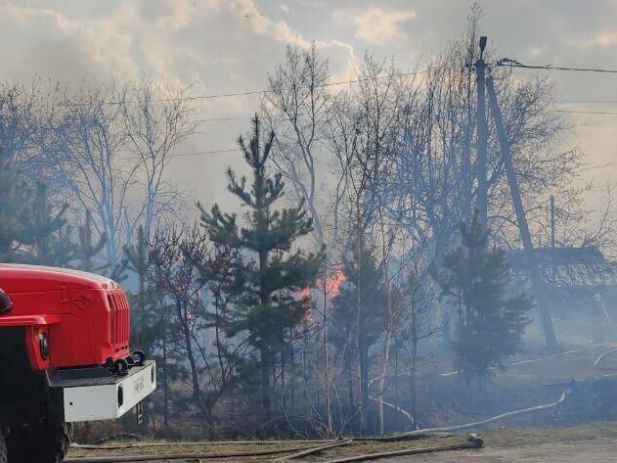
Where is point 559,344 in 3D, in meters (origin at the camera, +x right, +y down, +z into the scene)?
(10.92, 5.03, 33.85)

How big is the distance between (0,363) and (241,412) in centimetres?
1320

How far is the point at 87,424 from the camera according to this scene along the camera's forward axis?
13.7 metres

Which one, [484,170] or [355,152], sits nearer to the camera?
[355,152]

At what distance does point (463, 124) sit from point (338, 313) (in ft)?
59.2

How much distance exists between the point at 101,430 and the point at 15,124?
3086 cm

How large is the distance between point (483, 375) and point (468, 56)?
16.7m

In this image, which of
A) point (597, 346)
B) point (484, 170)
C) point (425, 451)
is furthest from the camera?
point (597, 346)

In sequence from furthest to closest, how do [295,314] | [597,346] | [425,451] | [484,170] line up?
[597,346] → [484,170] → [295,314] → [425,451]

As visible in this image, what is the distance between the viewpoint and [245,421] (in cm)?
1744

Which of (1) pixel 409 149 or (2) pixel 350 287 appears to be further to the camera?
(1) pixel 409 149

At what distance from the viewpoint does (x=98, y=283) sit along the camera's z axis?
538 cm

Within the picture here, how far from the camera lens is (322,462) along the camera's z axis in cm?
736

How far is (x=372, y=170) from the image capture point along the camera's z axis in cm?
1904

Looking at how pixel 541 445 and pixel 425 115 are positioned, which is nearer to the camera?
pixel 541 445

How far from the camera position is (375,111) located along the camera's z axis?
2495 centimetres

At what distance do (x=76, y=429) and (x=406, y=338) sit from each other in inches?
358

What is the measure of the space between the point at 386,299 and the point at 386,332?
84 centimetres

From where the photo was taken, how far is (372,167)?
759 inches

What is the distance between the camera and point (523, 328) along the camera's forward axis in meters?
21.8

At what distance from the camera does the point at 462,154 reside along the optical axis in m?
33.0

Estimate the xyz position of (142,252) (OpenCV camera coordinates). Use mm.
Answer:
(-4314, 527, 18264)

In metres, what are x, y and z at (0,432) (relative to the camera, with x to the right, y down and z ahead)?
(-2.13, 1.39, 4.66)
